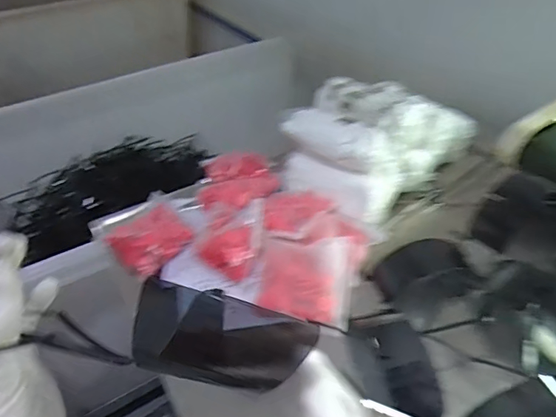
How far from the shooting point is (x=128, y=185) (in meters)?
1.403

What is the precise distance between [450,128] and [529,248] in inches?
11.05

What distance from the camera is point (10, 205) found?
1.372 meters

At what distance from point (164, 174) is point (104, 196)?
214mm

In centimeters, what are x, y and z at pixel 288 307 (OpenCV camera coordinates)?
(1.4, 13.5, 63.0)

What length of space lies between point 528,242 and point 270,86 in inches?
54.32

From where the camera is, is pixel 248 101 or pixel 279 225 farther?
pixel 248 101

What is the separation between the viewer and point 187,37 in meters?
2.562

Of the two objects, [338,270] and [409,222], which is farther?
[409,222]

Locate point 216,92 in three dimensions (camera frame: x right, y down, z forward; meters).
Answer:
(-0.231, -0.435, 1.722)

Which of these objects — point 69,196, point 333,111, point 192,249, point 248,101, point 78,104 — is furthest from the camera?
point 248,101

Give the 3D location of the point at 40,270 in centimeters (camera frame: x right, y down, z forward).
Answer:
(-42.7, 11.1, 82.3)

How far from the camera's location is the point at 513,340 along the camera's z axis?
24.00 inches

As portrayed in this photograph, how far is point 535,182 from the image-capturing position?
69.3cm

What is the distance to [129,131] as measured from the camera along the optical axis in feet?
5.725

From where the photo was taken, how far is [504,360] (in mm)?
606

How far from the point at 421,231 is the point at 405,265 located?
130 millimetres

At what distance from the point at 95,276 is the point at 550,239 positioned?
0.765 metres

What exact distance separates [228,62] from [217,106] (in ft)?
0.558

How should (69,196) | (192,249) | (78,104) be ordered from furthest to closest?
(78,104)
(69,196)
(192,249)

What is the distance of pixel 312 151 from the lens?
81.0 cm

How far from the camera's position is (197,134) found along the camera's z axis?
5.652 ft

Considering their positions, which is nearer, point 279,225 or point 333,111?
point 279,225
